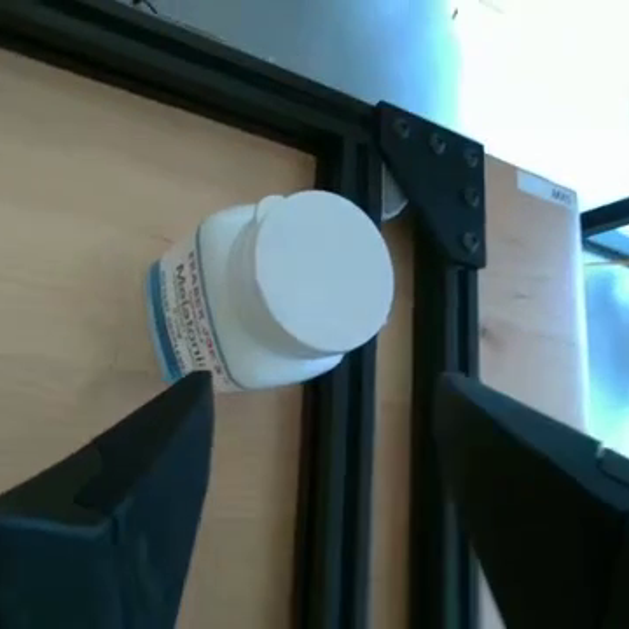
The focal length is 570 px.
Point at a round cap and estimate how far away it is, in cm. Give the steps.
Pixel: (322, 254)
Edge pixels: (323, 193), (323, 352)
Size in pixels = 352 - 193 = 159 px
True size ≈ 3.8 cm
Depth = focal length * true size / size in pixels = 570 * 3.8 / 159 = 13.6 cm
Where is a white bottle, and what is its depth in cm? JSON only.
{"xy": [271, 289], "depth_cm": 12.6}
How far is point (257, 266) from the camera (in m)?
0.126
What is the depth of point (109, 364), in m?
0.187
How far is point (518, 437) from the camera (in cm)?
7.9
